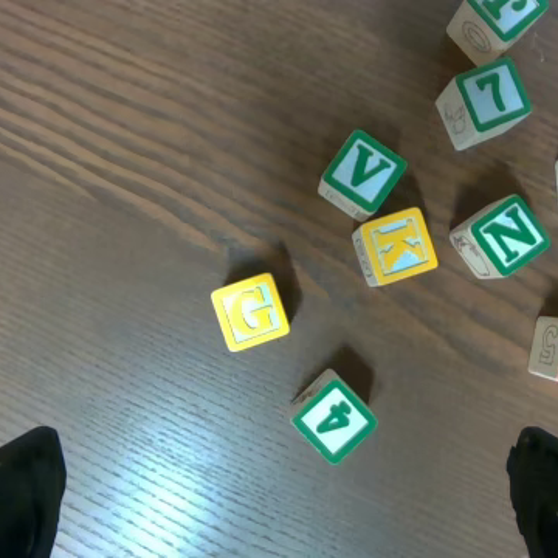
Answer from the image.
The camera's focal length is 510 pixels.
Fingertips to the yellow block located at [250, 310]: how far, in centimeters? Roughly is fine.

14 centimeters

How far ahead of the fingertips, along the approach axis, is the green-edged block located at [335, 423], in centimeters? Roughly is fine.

11 centimeters

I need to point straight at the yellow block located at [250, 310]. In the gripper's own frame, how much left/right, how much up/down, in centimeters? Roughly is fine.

Left: 1 centimeter and down: 4 centimeters

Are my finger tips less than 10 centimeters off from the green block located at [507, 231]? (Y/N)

N

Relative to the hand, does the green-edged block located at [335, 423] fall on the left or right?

Right

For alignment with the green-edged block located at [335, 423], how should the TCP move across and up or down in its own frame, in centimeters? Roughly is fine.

Right: 2 centimeters and down: 9 centimeters

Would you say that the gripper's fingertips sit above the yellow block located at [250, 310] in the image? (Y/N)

N

